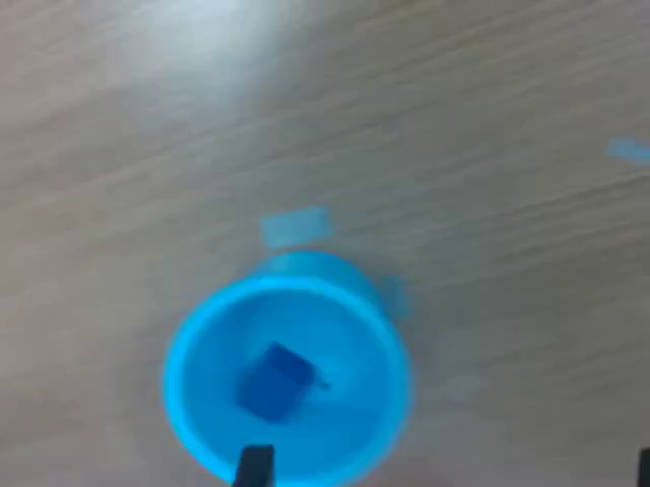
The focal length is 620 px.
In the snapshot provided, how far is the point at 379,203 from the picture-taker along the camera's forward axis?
0.301m

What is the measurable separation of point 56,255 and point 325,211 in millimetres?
139

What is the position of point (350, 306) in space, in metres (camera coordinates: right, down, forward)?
(0.010, 0.024, 0.238)

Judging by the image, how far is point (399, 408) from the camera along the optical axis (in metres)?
0.253

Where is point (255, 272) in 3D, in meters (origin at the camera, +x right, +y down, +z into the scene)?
(-0.033, 0.013, 0.298)

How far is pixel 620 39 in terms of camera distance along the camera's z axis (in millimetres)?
273

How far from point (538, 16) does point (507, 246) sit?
10.4cm

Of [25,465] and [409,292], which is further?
[25,465]

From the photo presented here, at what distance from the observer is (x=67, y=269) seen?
1.051 ft

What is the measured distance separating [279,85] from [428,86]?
68 millimetres

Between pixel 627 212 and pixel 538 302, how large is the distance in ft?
0.193

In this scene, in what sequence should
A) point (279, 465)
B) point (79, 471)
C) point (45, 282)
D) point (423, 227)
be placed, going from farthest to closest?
point (79, 471), point (45, 282), point (423, 227), point (279, 465)

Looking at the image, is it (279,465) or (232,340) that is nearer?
(279,465)

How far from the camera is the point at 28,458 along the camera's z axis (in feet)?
1.163

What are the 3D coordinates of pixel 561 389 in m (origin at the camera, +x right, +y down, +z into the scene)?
(0.122, 0.074, 0.322)

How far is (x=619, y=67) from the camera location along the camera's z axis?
27.7 cm

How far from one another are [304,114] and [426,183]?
0.066 m

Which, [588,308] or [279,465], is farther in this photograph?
[588,308]

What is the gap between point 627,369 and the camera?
0.317 metres

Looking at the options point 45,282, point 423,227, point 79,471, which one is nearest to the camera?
point 423,227

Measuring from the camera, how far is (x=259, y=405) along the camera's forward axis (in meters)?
0.304

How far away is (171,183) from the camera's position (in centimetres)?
30.4

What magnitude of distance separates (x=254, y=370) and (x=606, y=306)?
176 millimetres
